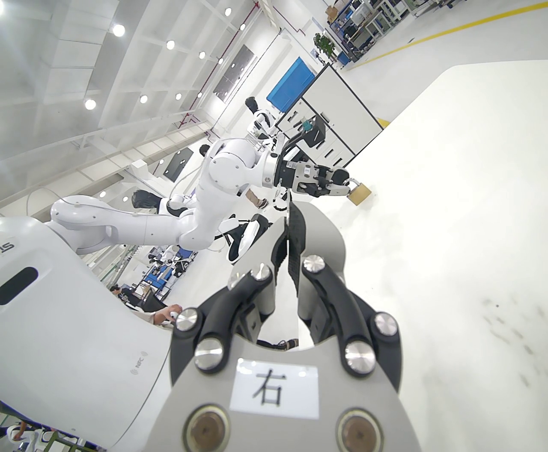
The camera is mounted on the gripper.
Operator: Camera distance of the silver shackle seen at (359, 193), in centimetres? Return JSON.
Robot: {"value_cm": 45.2}
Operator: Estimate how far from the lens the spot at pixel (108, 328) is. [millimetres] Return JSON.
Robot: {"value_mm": 345}
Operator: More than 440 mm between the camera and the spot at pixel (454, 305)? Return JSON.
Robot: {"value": false}
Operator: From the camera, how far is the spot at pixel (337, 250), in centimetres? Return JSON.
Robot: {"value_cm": 10.6}
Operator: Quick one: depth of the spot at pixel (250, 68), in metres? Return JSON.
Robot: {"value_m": 6.239}
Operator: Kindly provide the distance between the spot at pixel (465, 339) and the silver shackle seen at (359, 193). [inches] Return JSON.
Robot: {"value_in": 12.7}
